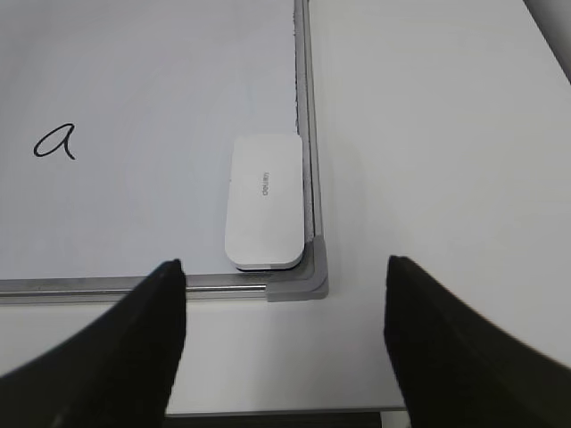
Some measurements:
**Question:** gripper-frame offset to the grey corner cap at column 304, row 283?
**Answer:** 1.9 centimetres to the right, 12.0 centimetres down and 17.0 centimetres forward

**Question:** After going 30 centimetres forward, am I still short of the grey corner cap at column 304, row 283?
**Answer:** No

